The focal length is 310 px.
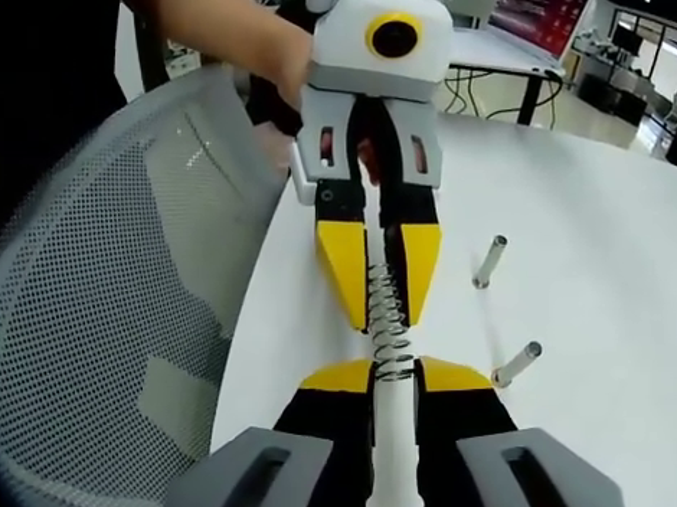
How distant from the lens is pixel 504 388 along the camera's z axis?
0.635ft

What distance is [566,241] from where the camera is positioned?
0.948 ft

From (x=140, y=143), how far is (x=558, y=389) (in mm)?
394

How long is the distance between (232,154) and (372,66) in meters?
0.21

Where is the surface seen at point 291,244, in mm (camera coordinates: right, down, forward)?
(-47, -9, 304)

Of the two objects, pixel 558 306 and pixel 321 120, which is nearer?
pixel 321 120

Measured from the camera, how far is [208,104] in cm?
26.4

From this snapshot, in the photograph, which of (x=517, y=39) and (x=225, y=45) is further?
(x=517, y=39)

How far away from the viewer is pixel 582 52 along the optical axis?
2812mm

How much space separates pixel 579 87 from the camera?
3.13 m

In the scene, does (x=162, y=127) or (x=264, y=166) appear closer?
(x=162, y=127)

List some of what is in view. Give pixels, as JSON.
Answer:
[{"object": "mesh chair", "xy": [98, 320]}]

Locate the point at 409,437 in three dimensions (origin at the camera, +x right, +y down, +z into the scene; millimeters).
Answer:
(43, 128, 179)

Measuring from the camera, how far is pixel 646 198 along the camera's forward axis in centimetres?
34.6

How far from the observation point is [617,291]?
9.17 inches

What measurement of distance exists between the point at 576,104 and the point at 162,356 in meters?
5.09

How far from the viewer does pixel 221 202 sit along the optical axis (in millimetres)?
284

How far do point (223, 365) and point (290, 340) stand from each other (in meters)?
0.08
